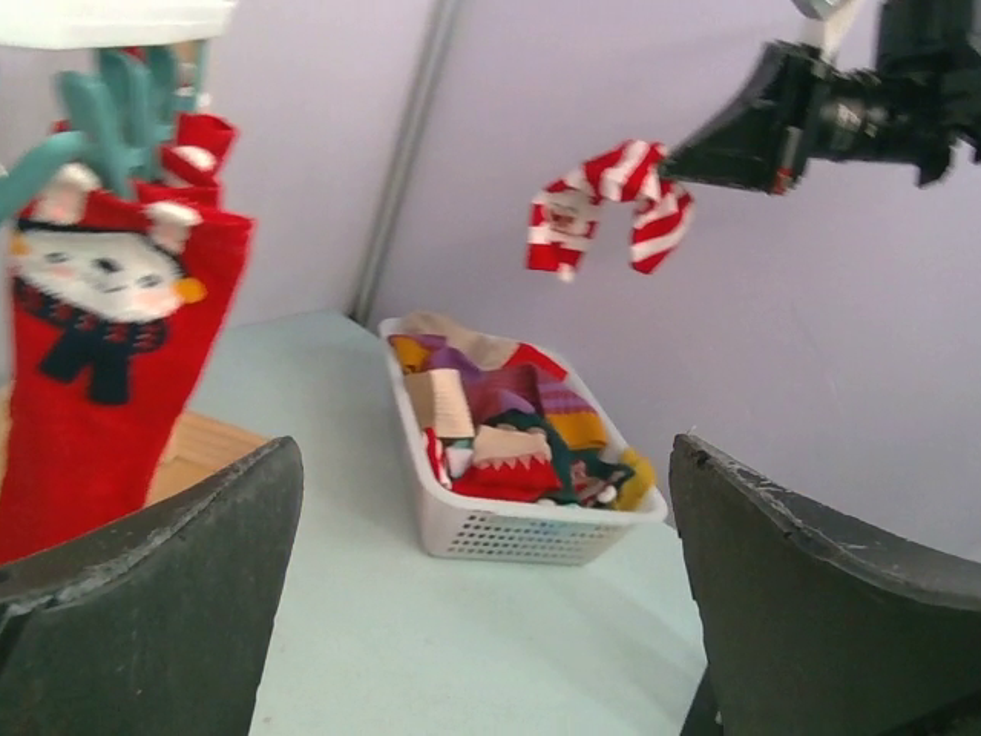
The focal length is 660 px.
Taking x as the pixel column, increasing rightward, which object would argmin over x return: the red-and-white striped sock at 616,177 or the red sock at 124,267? the red sock
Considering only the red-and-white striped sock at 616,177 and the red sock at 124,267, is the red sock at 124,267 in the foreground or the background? the foreground
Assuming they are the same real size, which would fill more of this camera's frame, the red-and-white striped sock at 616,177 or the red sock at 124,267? the red sock
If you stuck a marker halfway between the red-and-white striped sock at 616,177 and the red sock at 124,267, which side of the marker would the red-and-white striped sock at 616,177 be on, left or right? right
